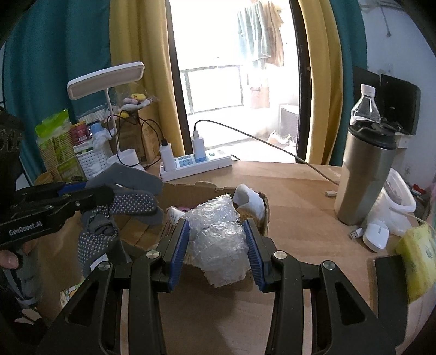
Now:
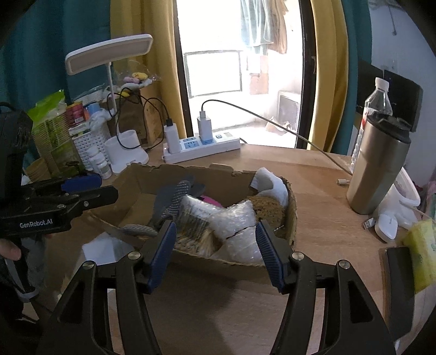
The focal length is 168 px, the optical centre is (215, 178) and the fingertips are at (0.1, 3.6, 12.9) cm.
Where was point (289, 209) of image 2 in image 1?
[265, 221]
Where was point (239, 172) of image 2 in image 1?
[221, 188]
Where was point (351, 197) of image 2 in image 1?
[338, 208]
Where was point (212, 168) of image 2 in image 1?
[197, 185]
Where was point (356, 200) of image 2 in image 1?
[343, 210]
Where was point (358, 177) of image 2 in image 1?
[343, 187]
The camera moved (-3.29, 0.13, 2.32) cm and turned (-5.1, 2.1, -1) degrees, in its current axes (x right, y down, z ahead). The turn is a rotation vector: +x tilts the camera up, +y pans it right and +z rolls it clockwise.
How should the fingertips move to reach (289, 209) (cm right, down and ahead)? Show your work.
Same point in image 1: (265, 221)
Lens distortion: too large to triangulate
Depth ≈ 17.8 cm
Right of the camera ≈ 8.5 cm
Down from the camera ≈ 3.6 cm
Offset = (right, down, depth) − fingertips = (8.5, 3.6, 17.8) − (0.1, 3.6, 12.9) = (8.4, 0.0, 4.9) cm
Would closing now pinch that exact spot? no
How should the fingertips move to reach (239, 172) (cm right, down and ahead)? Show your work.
Same point in image 1: (221, 188)
Lens distortion: small
Without the rotation = (221, 188) rotated by (5.1, -2.1, 1) degrees = (215, 173)
Disparity in x = 215 − 239 = -24 px
Pixels from centre = 215 − 215 = 0 px
Depth = (focal length × move right − pixels from centre × move ahead) ÷ disparity = (168 × (-3.29) − 0 × 2.32) ÷ (-24) = (-552.72 − 0) ÷ (-24) = -552.72 ÷ (-24) = 23.0 cm
Right of the camera = (x − centre x) × depth ÷ focal length = (239 − 215) × 23.0 ÷ 168 = 3.3 cm
Down from the camera = (y − centre y) × depth ÷ focal length = (172 − 178) × 23.0 ÷ 168 = -0.8 cm
Offset = (right, down, depth) − fingertips = (3.3, -0.8, 23.0) − (0.1, 3.6, 12.9) = (3.2, -4.4, 10.1) cm
Would closing now pinch that exact spot? no
